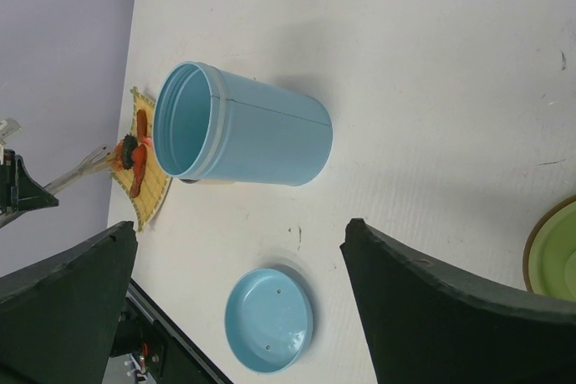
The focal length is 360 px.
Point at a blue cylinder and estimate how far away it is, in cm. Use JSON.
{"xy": [242, 130], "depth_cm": 30.7}
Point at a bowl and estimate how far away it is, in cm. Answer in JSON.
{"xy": [267, 313], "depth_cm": 42.8}
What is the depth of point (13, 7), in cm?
72.3
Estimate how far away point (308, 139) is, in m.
0.359
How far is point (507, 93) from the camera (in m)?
0.261
